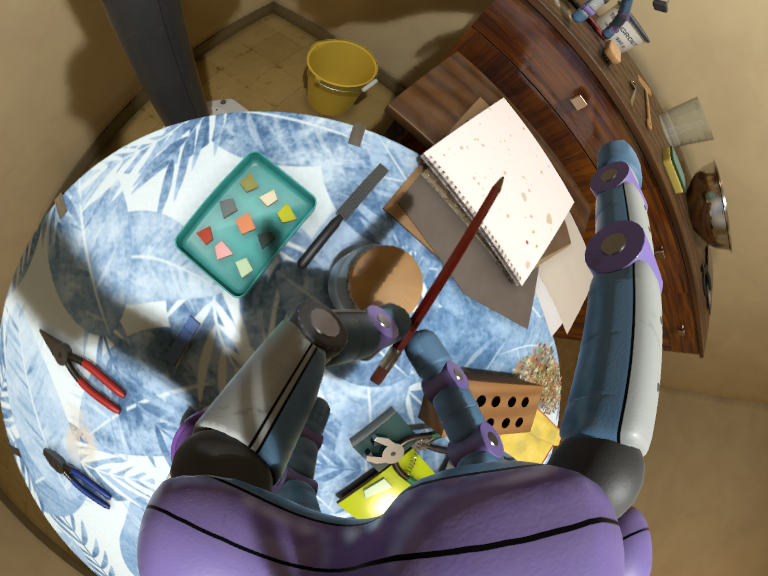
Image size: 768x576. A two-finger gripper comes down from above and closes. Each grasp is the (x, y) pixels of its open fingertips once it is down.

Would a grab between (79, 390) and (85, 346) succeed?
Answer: Yes

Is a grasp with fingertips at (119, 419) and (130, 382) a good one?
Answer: No

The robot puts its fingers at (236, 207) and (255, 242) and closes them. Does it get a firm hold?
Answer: No

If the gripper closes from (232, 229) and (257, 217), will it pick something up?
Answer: Yes

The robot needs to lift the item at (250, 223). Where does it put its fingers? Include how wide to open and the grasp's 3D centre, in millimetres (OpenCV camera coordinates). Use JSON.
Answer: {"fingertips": [[229, 232], [261, 216]], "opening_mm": 44, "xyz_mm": [-167, -77, 320]}

